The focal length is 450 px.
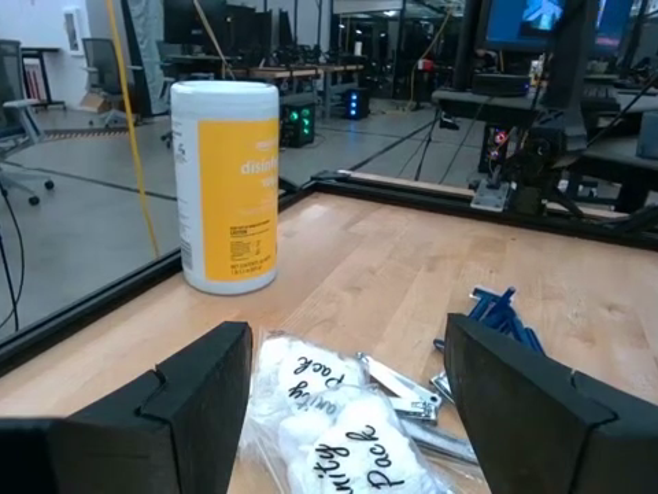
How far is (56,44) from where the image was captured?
15.621 ft

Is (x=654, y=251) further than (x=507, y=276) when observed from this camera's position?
Yes

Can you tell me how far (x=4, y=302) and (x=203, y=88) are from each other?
2.07m

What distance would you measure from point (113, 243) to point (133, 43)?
2.76 metres

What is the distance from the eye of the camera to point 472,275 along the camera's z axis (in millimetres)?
560

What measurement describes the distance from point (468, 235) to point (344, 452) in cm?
50.8

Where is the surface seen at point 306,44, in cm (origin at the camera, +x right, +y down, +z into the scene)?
(-25.8, -225.4, 495.0)

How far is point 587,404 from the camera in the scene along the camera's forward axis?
66mm

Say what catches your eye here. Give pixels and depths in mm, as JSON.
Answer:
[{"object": "packets", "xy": [322, 426], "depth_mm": 249}]

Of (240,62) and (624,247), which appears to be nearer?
(624,247)

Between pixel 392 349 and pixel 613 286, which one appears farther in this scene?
pixel 613 286

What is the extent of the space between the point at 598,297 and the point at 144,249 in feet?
7.56

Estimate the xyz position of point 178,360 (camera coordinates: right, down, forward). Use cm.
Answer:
(-2.7, 2.0, 7.7)

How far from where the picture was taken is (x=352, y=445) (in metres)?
0.24

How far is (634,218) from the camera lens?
0.68 meters

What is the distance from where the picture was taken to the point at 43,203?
2.99 metres

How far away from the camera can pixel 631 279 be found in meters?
0.57

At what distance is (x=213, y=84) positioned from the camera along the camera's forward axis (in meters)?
0.42
